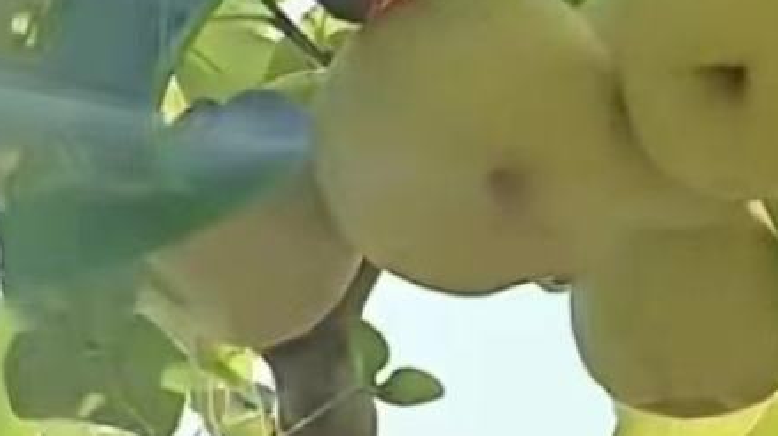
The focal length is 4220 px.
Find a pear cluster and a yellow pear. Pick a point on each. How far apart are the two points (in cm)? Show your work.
Pear cluster: at (702, 87), depth ≈ 96.2 cm
Yellow pear: at (477, 137), depth ≈ 95.4 cm
Offset in the image plane ≈ 5.2 cm
Depth offset = 96.2 − 95.4 = 0.8 cm
Distance = √(offset in the image plane² + depth offset²) = √(5.2² + 0.8²) = 5.3 cm
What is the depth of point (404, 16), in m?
0.977
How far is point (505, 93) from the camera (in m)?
0.961
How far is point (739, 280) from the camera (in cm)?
105.6
